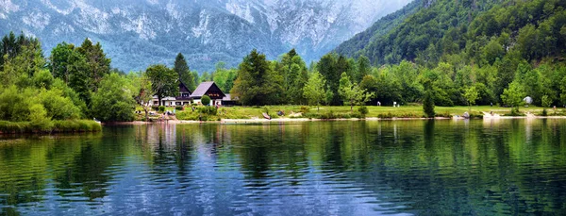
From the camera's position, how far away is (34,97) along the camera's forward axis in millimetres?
79375

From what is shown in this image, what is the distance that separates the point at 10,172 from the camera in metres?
37.9

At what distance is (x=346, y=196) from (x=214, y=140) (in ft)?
135

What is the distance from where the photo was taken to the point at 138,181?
33406 mm

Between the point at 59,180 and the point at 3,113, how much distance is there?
5033cm

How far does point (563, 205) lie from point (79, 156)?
3966 cm

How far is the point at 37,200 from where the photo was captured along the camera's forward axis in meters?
27.5

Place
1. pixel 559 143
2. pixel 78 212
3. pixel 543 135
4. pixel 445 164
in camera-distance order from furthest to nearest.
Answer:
1. pixel 543 135
2. pixel 559 143
3. pixel 445 164
4. pixel 78 212

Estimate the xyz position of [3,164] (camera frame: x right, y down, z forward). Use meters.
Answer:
(-22.60, 4.57, 42.03)

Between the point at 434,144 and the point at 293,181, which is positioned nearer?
the point at 293,181

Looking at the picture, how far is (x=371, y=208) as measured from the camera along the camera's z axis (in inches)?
992

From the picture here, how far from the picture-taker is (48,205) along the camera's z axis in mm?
26281

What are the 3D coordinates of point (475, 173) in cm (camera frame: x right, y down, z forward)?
(1325, 447, 3572)

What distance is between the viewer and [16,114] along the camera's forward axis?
7650 cm

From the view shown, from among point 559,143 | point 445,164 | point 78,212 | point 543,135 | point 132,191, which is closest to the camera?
point 78,212

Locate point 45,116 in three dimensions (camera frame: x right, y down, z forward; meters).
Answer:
(-36.40, 1.30, 79.81)

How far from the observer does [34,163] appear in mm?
42656

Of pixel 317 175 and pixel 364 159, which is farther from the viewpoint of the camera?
pixel 364 159

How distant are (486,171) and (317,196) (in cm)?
1495

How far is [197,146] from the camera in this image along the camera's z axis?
2274 inches

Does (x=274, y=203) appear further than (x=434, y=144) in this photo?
No

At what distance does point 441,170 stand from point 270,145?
2448 cm

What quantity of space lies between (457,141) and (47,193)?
47280 millimetres
